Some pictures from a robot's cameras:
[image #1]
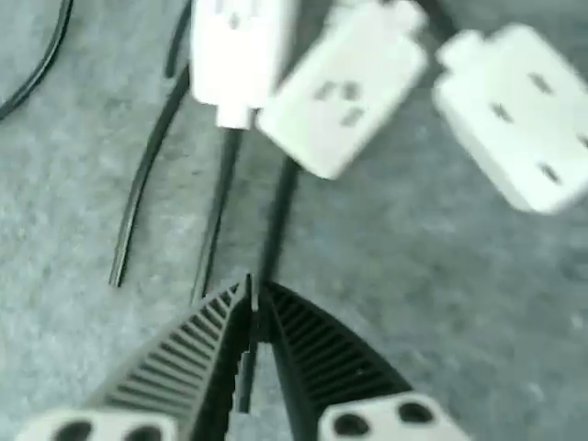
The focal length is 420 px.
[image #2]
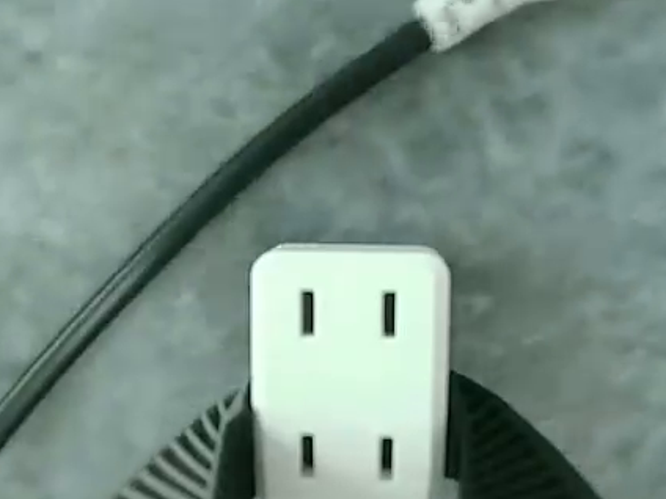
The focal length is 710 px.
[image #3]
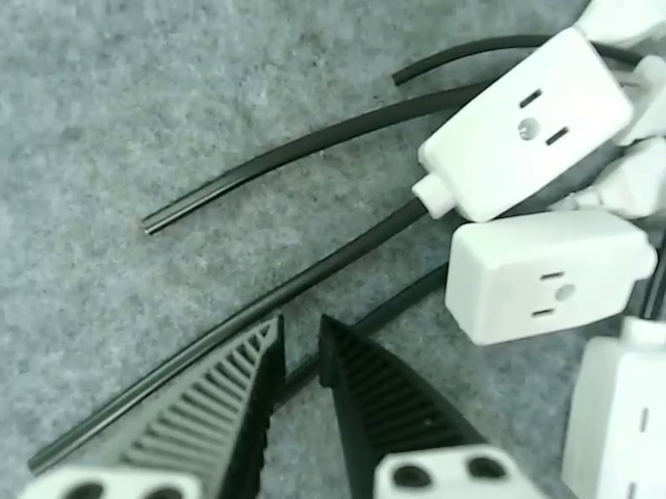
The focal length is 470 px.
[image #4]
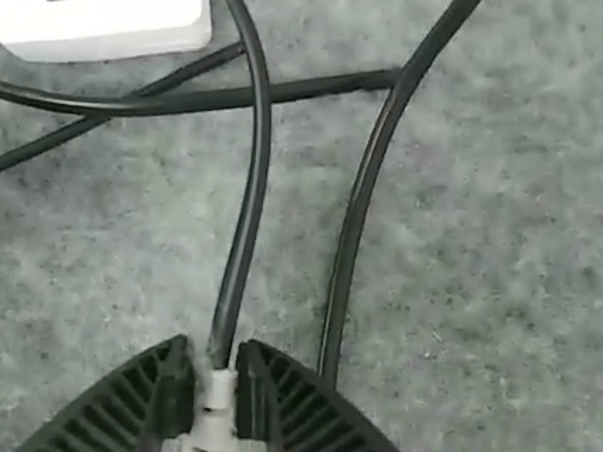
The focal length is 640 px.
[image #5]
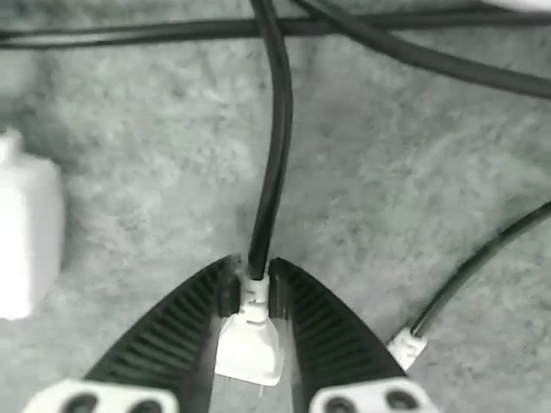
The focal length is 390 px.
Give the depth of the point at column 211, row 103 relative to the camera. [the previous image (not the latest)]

Looks like 16.1 centimeters.

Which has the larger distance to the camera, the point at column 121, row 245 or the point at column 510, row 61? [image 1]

My answer is the point at column 121, row 245.

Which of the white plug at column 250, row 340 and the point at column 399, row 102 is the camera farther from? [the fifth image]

I'd go with the white plug at column 250, row 340.

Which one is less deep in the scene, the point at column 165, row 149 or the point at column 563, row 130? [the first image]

Should be the point at column 563, row 130.

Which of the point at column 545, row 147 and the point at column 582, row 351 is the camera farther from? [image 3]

It's the point at column 582, row 351.

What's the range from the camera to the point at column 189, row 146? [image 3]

Roughly 12.9 centimeters from the viewpoint.

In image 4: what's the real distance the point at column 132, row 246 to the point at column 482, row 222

8.9 centimeters

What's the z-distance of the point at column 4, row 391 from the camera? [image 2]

It's 13.3 centimeters away.

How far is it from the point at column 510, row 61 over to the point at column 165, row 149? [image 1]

Close to 11.4 centimeters.

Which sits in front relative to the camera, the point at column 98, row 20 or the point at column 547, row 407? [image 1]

The point at column 547, row 407 is closer.

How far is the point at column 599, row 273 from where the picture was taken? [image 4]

Its depth is about 17.0 centimeters.

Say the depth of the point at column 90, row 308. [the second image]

Close to 12.5 centimeters.

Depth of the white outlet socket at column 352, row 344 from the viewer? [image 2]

10.7 centimeters.

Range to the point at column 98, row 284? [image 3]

Roughly 13.4 centimeters from the viewpoint.

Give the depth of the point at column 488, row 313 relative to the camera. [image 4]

Its depth is about 16.8 centimeters.

